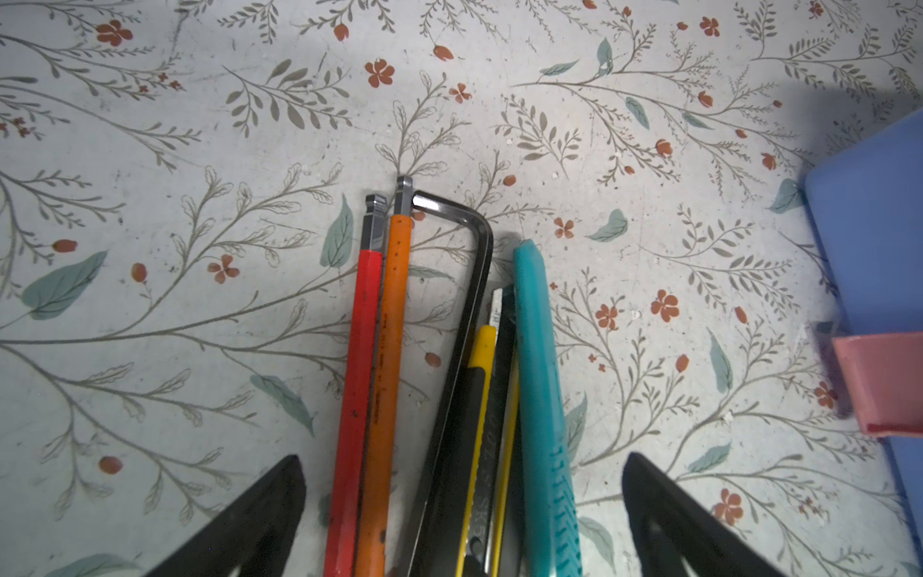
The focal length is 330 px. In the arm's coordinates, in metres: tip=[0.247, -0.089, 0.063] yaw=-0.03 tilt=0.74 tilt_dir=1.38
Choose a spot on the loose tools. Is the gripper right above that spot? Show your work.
Loose tools: at (540, 350)
Going straight down, the gripper lands at: (443, 446)
Offset right in the picture ≈ 0.041 m
Offset up in the picture ≈ 0.037 m
Picture right, in the arm's axes = (cos(yaw), sin(yaw)) = (cos(-0.03), sin(-0.03)) = (1.000, -0.030)
Picture up, in the arm's axes = (-sin(yaw), cos(yaw)) = (0.030, 1.000)
Move = offset right · picture right + offset up · picture up = 0.041 · (1.000, -0.030) + 0.037 · (0.030, 1.000) = (0.042, 0.036) m
Target = tip + move = (0.247, -0.089) + (0.042, 0.036) = (0.289, -0.053) m
Length of the move = √(0.042² + 0.036²) = 0.055 m
Lined up (within 0.02 m)? 0.055 ≥ 0.02, so no
